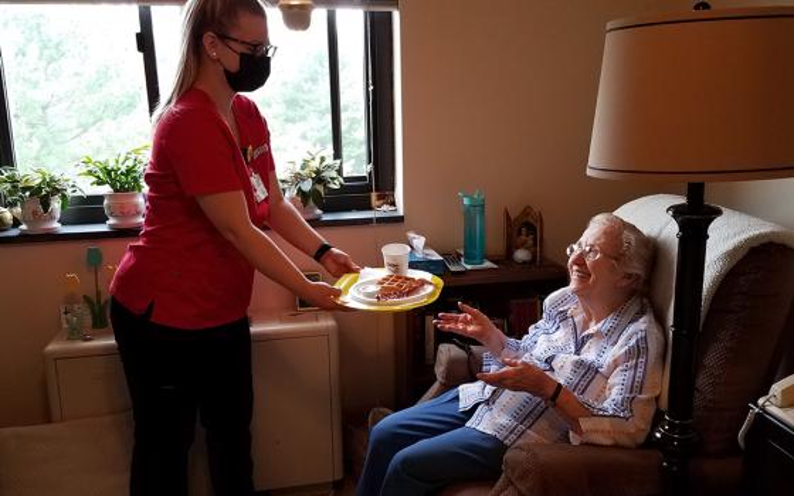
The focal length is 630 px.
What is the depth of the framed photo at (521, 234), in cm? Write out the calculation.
Edge pixels: (525, 205), (525, 263)
Physical size ≈ 21.5 cm
Size in pixels = 263 - 205 = 58 px
Distance from the camera = focal length × physical size / size in pixels = 630 × 21.5 / 58 = 233.5 cm
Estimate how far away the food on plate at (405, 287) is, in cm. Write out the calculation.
Edge pixels: (378, 288), (428, 282)
Physical size ≈ 14.3 cm
Size in pixels = √((428 - 378)² + (288 - 282)²) = 50 px
Distance from the camera = focal length × physical size / size in pixels = 630 × 14.3 / 50 = 180.2 cm
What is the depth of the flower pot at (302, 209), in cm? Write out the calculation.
Edge pixels: (292, 195), (316, 219)
Physical size ≈ 12.3 cm
Size in pixels = √((316 - 292)² + (219 - 195)²) = 34 px
Distance from the camera = focal length × physical size / size in pixels = 630 × 12.3 / 34 = 227.9 cm
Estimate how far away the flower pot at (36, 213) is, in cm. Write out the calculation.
Edge pixels: (12, 212), (61, 212)
Physical size ≈ 16.4 cm
Size in pixels = 61 - 12 = 49 px
Distance from the camera = focal length × physical size / size in pixels = 630 × 16.4 / 49 = 210.9 cm
